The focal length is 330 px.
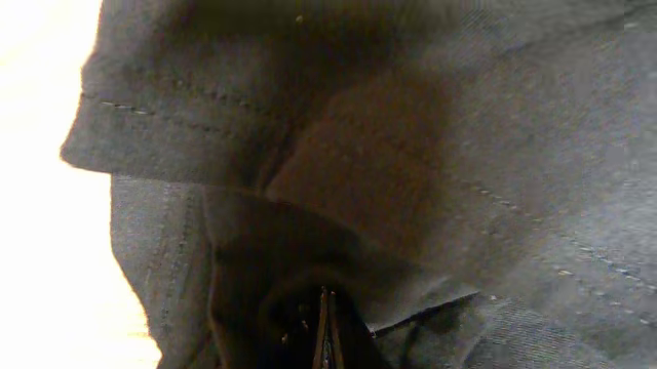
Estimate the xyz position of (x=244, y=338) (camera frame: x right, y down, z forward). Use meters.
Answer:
(-0.026, 0.046, 0.100)

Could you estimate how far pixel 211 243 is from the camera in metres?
0.10

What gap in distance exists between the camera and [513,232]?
0.08 metres

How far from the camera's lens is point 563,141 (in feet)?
0.27

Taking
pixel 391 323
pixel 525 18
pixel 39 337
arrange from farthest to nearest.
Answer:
pixel 39 337
pixel 391 323
pixel 525 18

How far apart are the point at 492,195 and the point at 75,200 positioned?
13.0cm

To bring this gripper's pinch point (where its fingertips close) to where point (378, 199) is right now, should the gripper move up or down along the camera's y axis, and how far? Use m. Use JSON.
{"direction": "up", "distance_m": 0.030}

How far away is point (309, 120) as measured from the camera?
0.290 feet

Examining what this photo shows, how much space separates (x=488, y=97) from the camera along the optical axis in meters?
0.08

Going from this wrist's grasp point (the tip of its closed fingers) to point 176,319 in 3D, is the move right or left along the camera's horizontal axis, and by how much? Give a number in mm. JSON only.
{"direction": "left", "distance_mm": 51}

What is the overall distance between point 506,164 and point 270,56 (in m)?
0.07

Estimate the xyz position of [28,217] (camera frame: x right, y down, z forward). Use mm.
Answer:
(-106, 11, 116)

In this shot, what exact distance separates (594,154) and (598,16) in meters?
0.03

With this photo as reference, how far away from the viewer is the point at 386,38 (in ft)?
0.27

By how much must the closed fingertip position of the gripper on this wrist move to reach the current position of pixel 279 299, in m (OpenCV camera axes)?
(-0.014, 0.000, 0.002)

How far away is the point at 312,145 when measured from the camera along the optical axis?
87mm

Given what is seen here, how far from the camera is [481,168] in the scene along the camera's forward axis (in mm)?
83

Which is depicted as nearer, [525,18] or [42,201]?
[525,18]

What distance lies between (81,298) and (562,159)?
6.49 inches

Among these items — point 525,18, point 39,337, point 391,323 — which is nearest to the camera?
point 525,18

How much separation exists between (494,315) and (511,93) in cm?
6.2

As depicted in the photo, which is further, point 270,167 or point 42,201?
point 42,201

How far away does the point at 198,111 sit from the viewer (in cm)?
8.5

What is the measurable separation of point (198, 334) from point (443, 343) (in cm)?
7.9

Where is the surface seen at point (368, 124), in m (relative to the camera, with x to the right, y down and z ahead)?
(0.010, -0.015, 0.084)

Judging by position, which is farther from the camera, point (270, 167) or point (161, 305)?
point (161, 305)

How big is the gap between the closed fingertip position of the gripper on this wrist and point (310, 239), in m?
0.02
